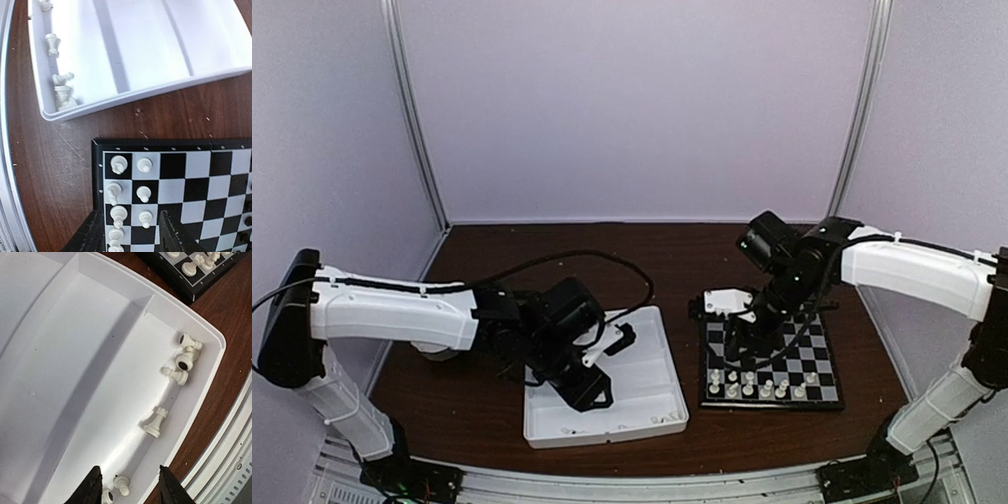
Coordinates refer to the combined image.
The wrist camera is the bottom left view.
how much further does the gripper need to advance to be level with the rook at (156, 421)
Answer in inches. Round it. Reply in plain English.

In the pointing direction, the distance still to close between the jaws and the rook at (156, 421) is 3 inches.

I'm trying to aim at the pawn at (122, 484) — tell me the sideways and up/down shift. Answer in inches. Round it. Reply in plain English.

Depth aside, aligning with the pawn at (122, 484) needs a move of 0 inches left and 3 inches down.

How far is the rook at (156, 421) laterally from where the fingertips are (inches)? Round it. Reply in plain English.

In the left-right direction, the rook at (156, 421) is displaced from the claw by 1 inch right.

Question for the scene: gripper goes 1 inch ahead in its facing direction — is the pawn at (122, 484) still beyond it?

yep

